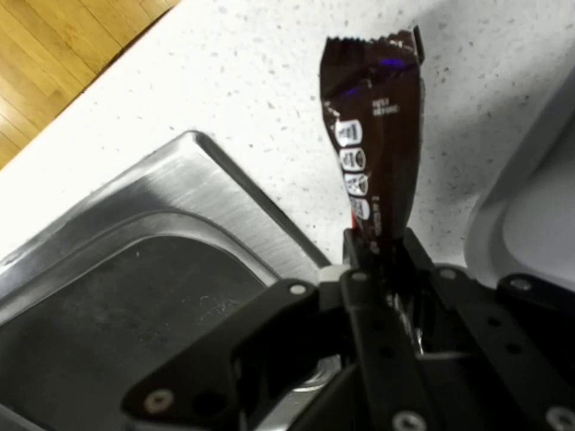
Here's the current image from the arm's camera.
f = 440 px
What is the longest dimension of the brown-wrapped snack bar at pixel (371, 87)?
6.8 centimeters
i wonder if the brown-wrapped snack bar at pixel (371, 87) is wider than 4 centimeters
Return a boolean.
false
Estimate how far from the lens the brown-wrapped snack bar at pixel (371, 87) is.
11.9 centimeters
